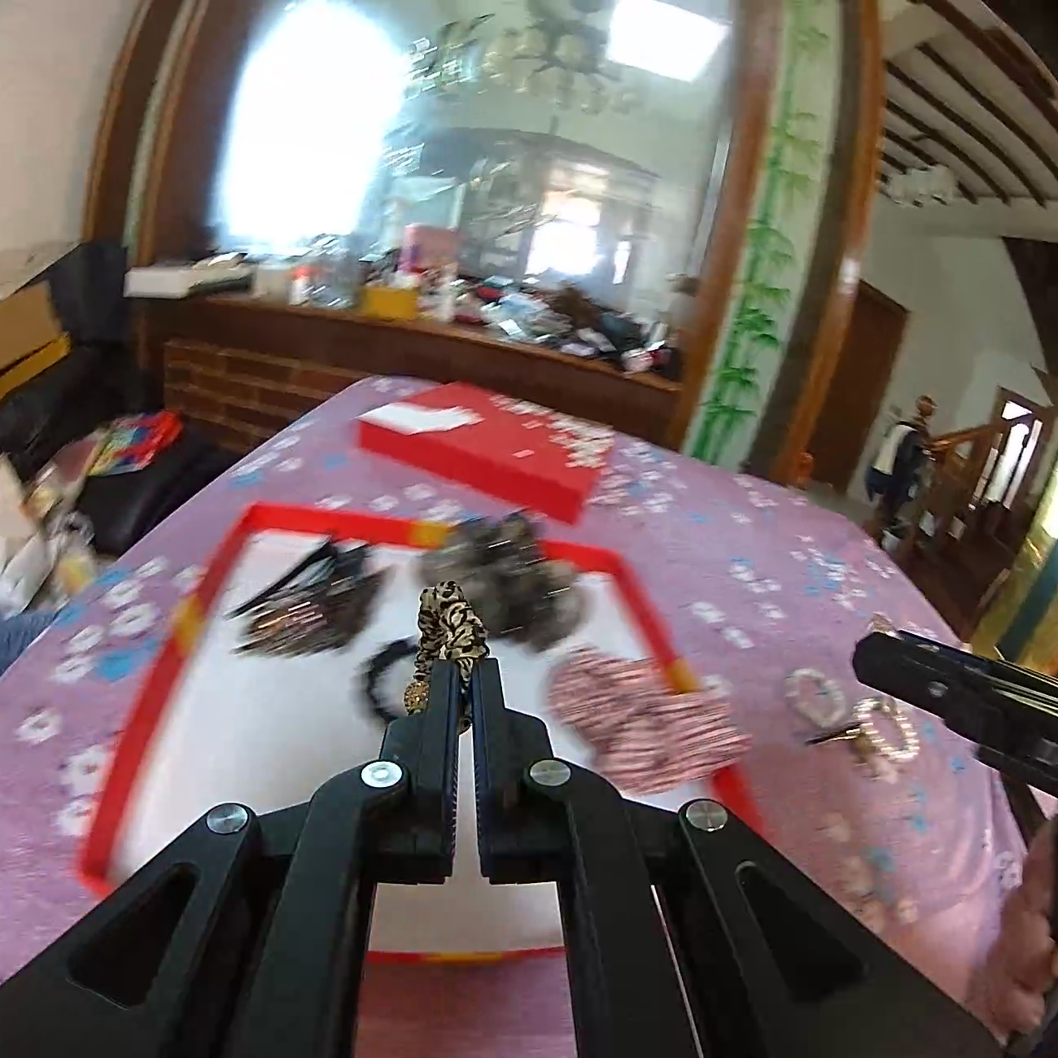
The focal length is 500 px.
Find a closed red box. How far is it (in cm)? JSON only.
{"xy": [478, 456], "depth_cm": 45.0}
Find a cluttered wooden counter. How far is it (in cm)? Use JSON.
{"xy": [438, 343], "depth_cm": 81.3}
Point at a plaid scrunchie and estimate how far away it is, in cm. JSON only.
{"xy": [641, 721], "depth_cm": 20.8}
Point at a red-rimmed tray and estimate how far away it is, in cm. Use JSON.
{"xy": [161, 676], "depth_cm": 18.5}
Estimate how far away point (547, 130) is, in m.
0.747
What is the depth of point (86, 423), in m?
0.773
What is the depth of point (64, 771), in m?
0.146
